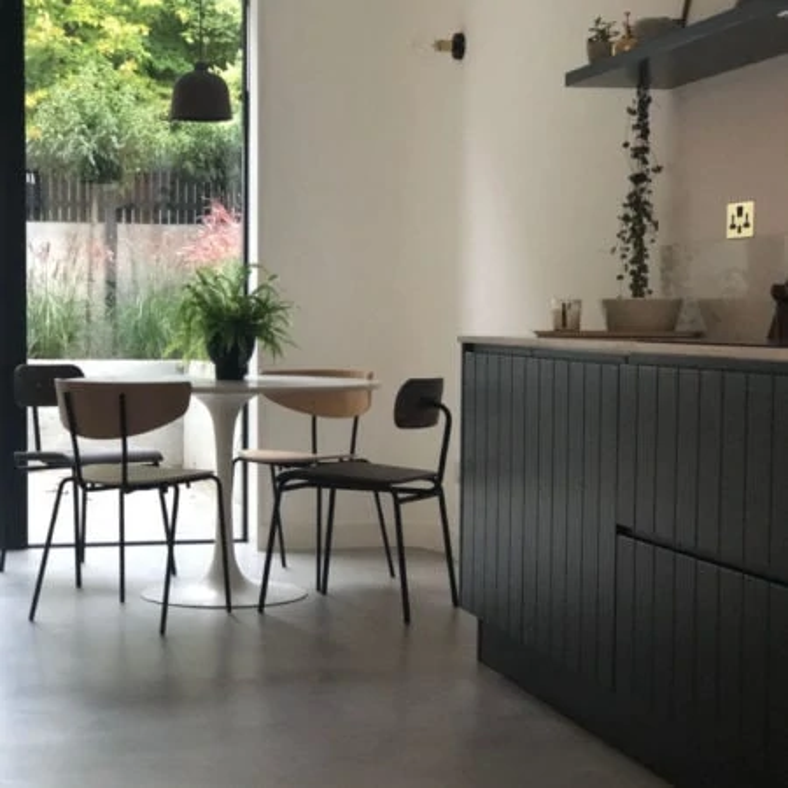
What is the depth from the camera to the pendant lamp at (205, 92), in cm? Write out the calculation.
Edge pixels: (169, 113), (232, 113)
Real size parallel to the image plane ≈ 25.4 cm
Size in pixels = 232 - 169 = 63 px
Focal length ≈ 1430 px
Depth = focal length × real size / size in pixels = 1430 × 25.4 / 63 = 576.5 cm
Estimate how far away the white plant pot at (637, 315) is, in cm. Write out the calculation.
Edge pixels: (603, 313), (680, 313)
Real size parallel to the image plane ≈ 22.0 cm
Size in pixels = 680 - 603 = 77 px
Depth = focal length × real size / size in pixels = 1430 × 22.0 / 77 = 408.6 cm
